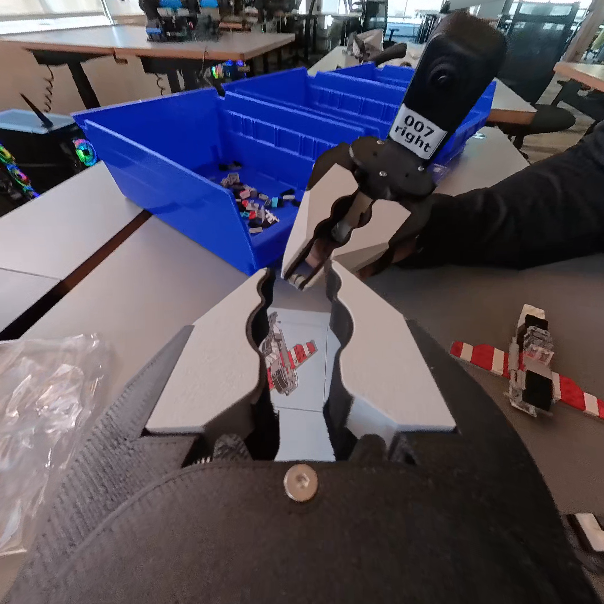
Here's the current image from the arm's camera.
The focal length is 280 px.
Q: Is the spot at pixel (465, 232) set back farther from the camera than the spot at pixel (401, 340)? Reply YES or NO.
A: YES
Q: How far away does the spot at pixel (14, 11) sit from the point where this was shot, in mm?
A: 1929 mm
Q: Calculate the distance from the spot at pixel (401, 340) to the spot at pixel (229, 288). Report lengths in mm.
A: 225 mm
Q: What's the spatial distance between the spot at pixel (133, 402) and the spot at pixel (14, 11), in mm?
A: 3471 mm
Q: what is the distance from camera to the spot at pixel (346, 0) minus the distance to the spot at pixel (55, 520)
Report lengths in mm.
A: 4635 mm
Q: does the spot at pixel (229, 288) sit further than 140 mm away from the lens
Reply YES or NO.
A: YES
Q: What's the depth to the spot at pixel (133, 402), in mm?
A: 69 mm
